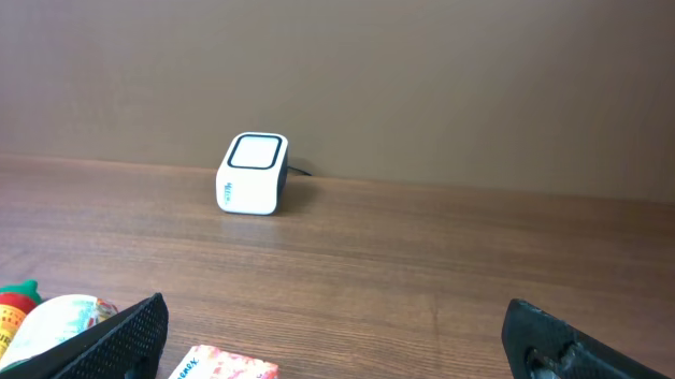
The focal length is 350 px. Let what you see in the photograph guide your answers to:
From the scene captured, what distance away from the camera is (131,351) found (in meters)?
0.079

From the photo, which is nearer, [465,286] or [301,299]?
[301,299]

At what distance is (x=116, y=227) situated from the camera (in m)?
0.467

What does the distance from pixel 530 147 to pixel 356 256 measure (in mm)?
363

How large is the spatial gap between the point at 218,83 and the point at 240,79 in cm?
3.9

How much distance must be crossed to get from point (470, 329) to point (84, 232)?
1.573 ft

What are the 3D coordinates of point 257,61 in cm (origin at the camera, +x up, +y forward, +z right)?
(20.7, 56.1, -13.0)

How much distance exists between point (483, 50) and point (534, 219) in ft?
0.875

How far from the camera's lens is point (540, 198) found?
1.952 ft

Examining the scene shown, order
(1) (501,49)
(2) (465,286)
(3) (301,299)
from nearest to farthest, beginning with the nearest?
(3) (301,299) → (2) (465,286) → (1) (501,49)

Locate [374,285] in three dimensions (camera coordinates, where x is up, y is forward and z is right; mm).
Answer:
(-105, 384, 41)

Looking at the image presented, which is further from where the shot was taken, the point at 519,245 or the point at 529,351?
the point at 519,245

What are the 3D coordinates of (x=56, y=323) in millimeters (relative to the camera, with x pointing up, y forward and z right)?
(-90, 231, -188)

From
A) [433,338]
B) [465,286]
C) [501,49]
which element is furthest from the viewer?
[501,49]

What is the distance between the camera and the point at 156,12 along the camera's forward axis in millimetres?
543

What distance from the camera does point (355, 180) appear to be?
0.631m

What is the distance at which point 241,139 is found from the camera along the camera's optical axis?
1.813ft

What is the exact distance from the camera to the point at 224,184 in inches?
19.41

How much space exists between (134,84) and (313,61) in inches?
12.55

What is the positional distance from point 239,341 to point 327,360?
80 mm

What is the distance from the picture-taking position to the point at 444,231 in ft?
1.604

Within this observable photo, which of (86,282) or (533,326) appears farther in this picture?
(86,282)

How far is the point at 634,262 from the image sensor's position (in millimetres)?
441
